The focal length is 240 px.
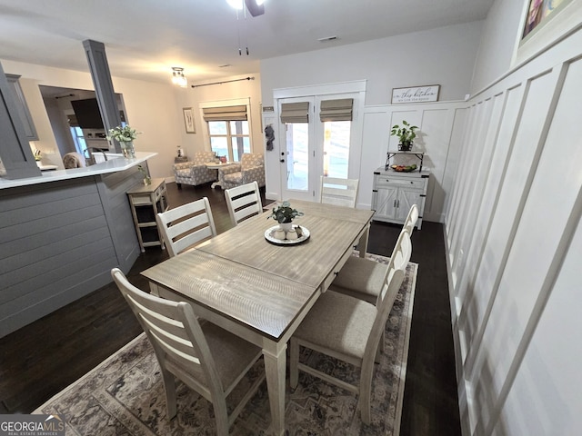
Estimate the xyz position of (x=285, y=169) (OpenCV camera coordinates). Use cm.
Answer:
(-10, -96, 481)

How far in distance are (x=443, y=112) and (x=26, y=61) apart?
6813 mm

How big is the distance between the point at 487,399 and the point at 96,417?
6.37 ft

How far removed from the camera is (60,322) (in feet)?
6.50

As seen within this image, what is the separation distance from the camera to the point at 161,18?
2.63m

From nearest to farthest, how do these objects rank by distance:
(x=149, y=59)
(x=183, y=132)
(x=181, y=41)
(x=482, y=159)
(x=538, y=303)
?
(x=538, y=303), (x=482, y=159), (x=181, y=41), (x=149, y=59), (x=183, y=132)

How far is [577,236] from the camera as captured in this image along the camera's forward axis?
66 cm

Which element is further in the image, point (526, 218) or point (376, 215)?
point (376, 215)

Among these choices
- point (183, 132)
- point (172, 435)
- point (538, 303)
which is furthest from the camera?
point (183, 132)

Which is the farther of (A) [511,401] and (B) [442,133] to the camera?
(B) [442,133]

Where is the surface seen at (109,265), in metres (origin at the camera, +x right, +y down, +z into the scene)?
(-1.83, 0.48, 2.46)

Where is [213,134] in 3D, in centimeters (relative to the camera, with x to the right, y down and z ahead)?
(-218, -233, 686)

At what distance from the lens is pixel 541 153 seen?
37.4 inches

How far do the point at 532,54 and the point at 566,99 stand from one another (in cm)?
50

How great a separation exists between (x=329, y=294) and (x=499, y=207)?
1.06 meters

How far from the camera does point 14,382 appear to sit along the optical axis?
1511 millimetres

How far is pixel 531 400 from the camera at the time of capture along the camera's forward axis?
73 cm

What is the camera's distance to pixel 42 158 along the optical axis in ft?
16.2

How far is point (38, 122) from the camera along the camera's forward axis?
470 centimetres

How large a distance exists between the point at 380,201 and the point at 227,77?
4.85 metres

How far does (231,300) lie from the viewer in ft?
3.60

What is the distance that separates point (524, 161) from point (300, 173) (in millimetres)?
3804

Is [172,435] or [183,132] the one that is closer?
[172,435]
